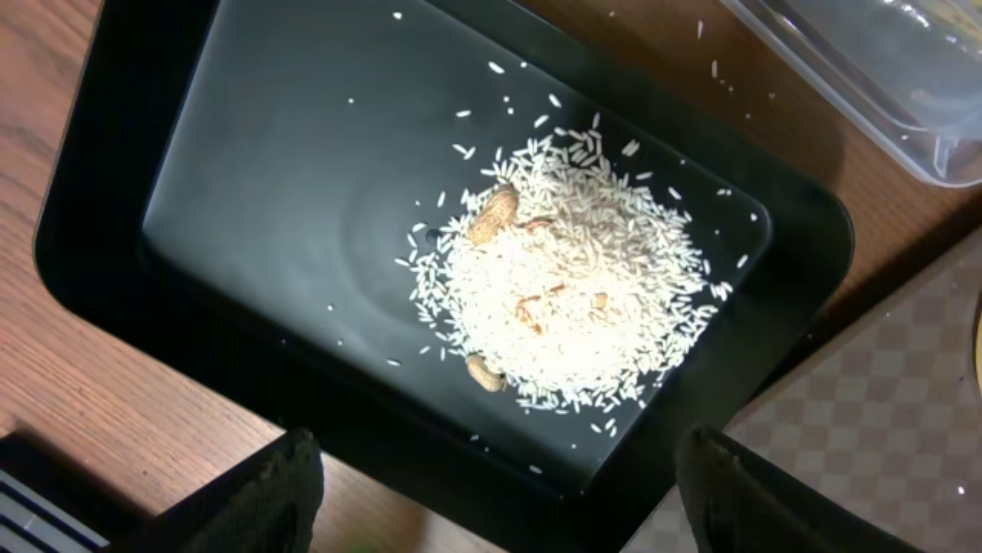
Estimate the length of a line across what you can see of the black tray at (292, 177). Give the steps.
Real size ≈ 27.4 cm
Edge pixels: (93, 47), (740, 405)
Size in the image = √((740 - 93)² + (405 - 47)²) = 739 px
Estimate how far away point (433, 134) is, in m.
0.209
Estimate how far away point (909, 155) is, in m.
0.193
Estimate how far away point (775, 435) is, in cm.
22.9
